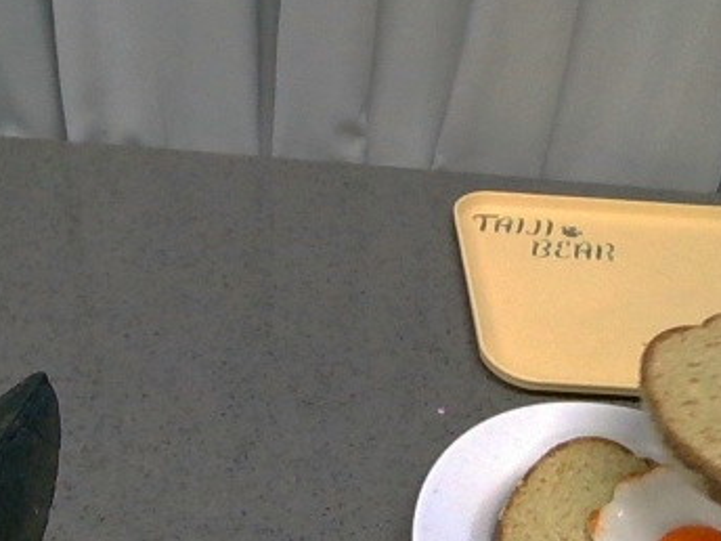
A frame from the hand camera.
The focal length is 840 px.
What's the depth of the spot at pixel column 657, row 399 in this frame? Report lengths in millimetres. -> 356 mm
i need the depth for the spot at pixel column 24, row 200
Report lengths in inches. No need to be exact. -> 26 in
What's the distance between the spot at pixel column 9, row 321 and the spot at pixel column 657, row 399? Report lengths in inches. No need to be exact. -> 16 in
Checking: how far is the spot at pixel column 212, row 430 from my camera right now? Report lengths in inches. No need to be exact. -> 19 in
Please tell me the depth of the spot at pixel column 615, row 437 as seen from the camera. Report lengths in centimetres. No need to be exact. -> 45 cm
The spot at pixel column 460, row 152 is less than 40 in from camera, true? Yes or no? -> Yes
